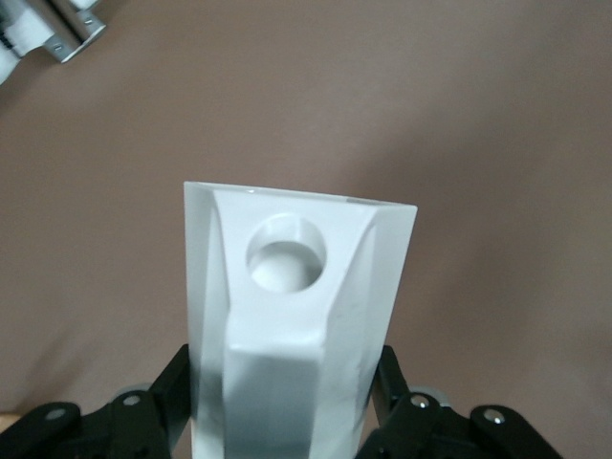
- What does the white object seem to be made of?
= Glossy, hard plastic or ceramic
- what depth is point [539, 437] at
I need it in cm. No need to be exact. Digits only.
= 9
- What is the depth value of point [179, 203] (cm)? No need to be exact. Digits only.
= 53
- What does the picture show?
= A glossy white, tapered object with a round recess sits between two black gripper fingers above a plain brown surface.
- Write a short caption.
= A white angular object between black gripper fingers over a brown surface.
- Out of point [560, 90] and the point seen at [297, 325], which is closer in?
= point seen at [297, 325]
